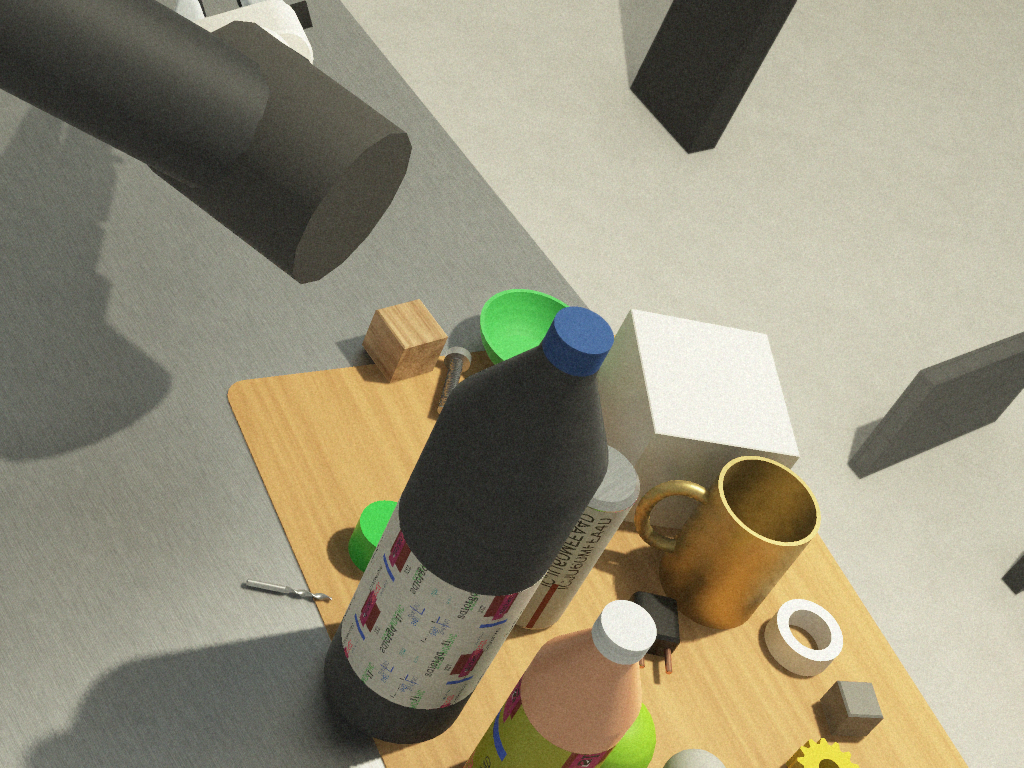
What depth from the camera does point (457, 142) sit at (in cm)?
280.5

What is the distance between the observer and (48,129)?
3.840ft

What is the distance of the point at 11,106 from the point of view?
117.3cm

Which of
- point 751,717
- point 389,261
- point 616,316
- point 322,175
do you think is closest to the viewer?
point 322,175

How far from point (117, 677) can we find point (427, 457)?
0.24 m

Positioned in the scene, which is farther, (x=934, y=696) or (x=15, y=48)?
(x=934, y=696)

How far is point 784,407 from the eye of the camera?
1094mm

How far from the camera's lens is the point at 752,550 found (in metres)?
1.01

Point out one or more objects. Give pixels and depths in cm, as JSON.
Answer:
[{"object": "block", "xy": [851, 708], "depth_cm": 102.6}, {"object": "box", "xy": [690, 404], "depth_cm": 106.4}]

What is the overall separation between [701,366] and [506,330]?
0.16 meters

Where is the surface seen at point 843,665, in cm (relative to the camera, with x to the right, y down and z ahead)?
(22.6, 19.2, 108.5)

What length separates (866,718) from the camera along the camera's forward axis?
102.8 cm

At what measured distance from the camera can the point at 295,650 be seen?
3.104 ft

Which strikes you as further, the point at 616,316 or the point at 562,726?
the point at 616,316

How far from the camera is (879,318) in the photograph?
2.88 meters

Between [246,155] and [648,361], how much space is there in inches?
12.98

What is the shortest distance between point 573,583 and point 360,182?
27.8cm

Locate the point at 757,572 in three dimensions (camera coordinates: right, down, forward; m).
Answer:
(0.158, 0.121, 1.022)
